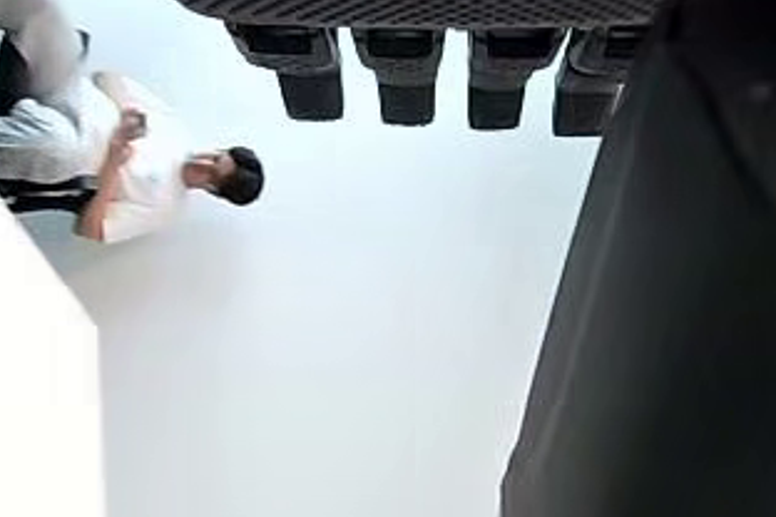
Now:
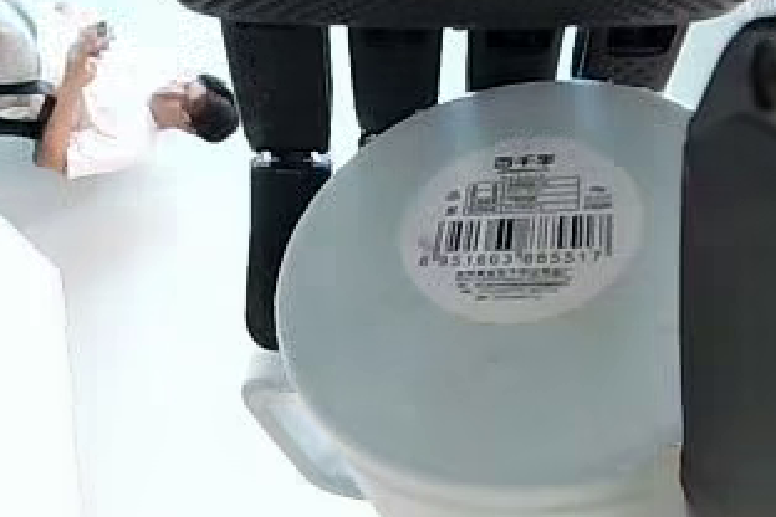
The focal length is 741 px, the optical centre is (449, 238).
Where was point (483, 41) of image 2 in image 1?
on the gripper
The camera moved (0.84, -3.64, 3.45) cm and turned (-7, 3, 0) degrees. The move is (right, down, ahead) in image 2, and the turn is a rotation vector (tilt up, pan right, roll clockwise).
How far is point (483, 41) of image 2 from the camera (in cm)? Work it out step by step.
In image 1: it moves with the camera, so can't triangulate
Depth ≈ 12.3 cm
